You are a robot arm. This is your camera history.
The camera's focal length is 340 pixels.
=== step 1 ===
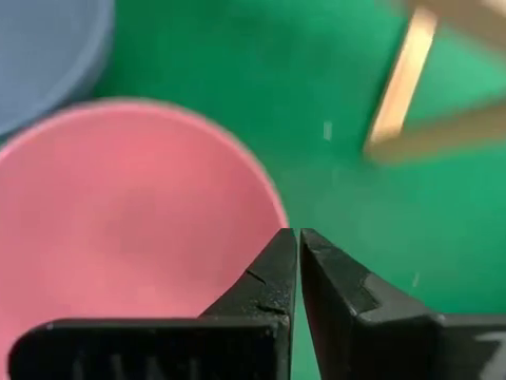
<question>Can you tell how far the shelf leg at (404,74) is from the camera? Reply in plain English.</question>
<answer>Approximately 24.7cm.</answer>
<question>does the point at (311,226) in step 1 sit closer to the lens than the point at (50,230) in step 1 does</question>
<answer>no</answer>
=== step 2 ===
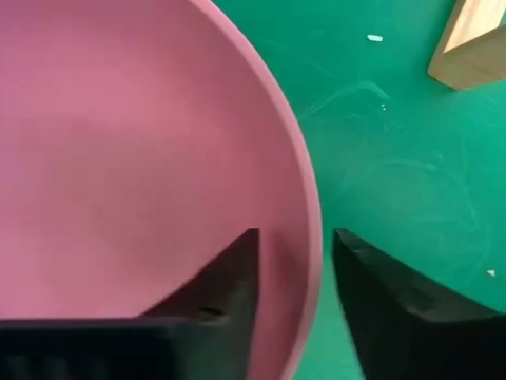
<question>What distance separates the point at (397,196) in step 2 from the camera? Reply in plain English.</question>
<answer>I'd estimate 16.9cm.</answer>
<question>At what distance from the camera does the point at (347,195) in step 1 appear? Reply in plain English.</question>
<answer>Estimated at 25.2cm.</answer>
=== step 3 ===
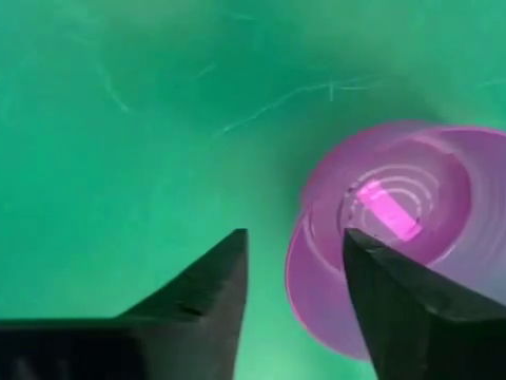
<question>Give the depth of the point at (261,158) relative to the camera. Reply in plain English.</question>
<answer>Roughly 17.8cm.</answer>
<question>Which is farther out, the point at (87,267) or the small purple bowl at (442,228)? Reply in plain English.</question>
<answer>Looks like the point at (87,267).</answer>
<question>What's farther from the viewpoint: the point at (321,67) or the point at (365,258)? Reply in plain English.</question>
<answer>the point at (321,67)</answer>
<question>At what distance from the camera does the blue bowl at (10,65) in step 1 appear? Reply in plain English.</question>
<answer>23.1cm, roughly.</answer>
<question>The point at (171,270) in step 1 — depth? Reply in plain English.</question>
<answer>Close to 23.5cm.</answer>
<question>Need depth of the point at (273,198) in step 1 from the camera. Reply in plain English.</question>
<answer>It's about 17.7cm away.</answer>
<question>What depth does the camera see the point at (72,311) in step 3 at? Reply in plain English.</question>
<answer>22.2cm.</answer>
